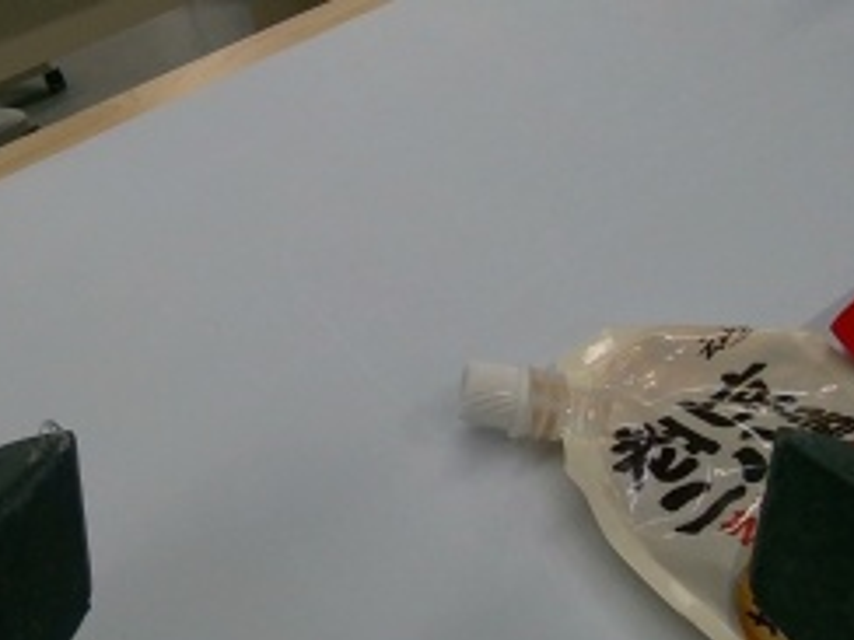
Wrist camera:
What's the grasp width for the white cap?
1.7 centimeters
